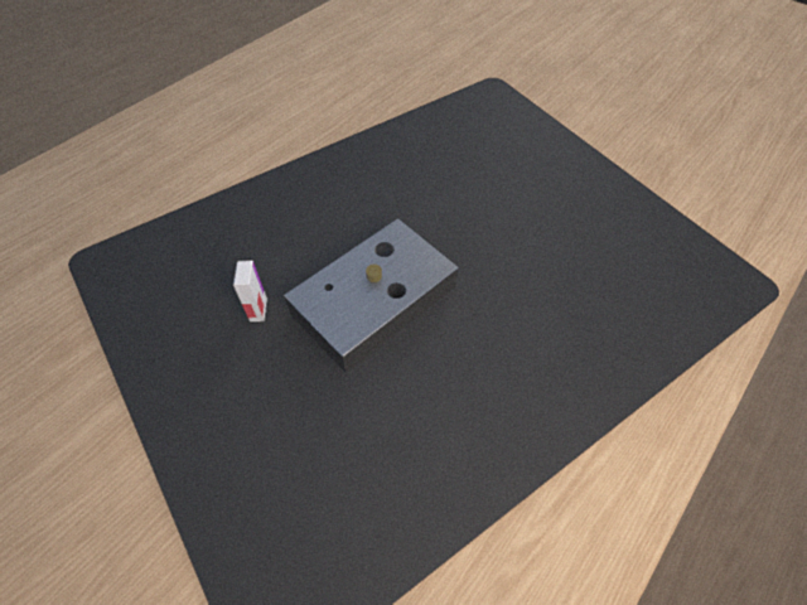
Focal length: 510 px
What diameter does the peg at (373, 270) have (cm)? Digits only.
1.4
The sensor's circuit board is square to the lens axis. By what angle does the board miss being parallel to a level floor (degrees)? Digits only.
34
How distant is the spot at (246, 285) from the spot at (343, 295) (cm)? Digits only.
7.6
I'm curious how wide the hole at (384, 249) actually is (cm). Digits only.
1.8
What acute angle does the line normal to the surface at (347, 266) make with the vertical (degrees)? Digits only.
0
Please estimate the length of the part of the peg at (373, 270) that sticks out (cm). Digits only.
0.8
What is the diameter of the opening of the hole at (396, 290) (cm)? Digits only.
1.7
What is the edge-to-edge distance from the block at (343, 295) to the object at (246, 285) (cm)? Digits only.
2.1
